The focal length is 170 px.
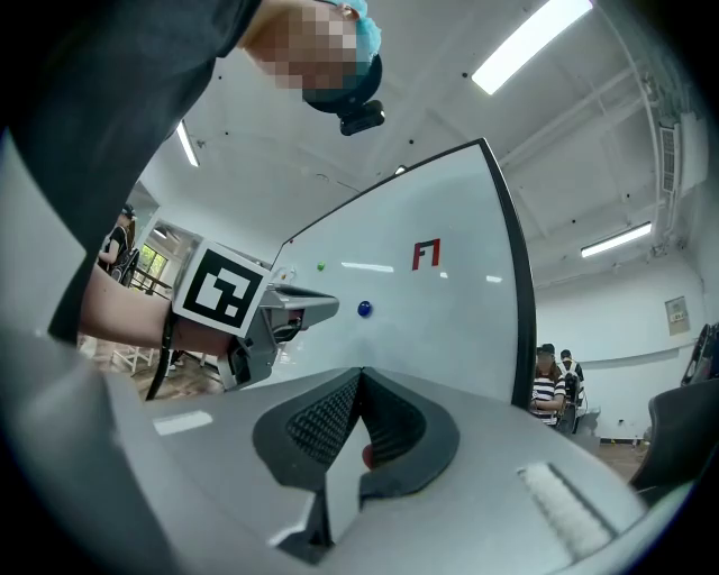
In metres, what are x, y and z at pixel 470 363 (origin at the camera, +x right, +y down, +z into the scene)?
(0.126, 0.093, 0.169)

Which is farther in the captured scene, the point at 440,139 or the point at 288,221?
the point at 288,221

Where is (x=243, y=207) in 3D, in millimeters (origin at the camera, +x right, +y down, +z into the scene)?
(-2692, -1741, 3188)

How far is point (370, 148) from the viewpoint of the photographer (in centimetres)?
214.9

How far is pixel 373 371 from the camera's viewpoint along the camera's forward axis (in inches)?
3.87

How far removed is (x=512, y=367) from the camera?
0.14 meters

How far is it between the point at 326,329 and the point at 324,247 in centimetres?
31.9

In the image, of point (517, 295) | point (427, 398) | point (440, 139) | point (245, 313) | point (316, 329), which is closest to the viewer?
point (427, 398)

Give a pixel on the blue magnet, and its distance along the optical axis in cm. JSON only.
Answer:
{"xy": [364, 308], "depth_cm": 31.3}

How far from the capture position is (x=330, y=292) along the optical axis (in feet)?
1.42

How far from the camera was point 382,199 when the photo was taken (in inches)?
18.28

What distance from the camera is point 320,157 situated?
245.5 centimetres

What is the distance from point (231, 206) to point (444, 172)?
4429 millimetres

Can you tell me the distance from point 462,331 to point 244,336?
23.9cm

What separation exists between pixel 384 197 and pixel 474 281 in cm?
36.7

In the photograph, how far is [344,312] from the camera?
14.19 inches

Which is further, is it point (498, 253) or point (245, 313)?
point (498, 253)

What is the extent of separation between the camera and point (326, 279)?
1.567ft
